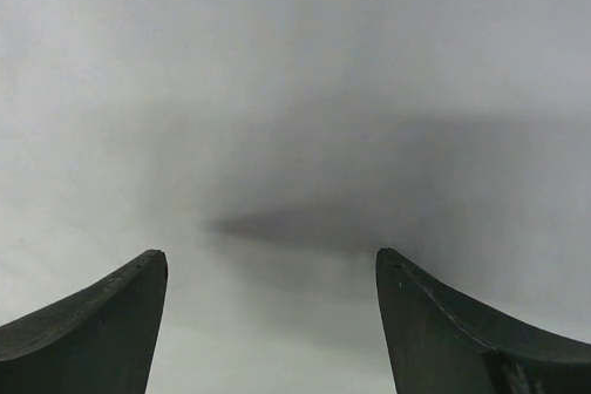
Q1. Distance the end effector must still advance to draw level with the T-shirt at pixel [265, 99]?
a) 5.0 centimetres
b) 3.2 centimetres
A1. b

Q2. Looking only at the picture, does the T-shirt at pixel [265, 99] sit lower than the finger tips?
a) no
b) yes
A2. a

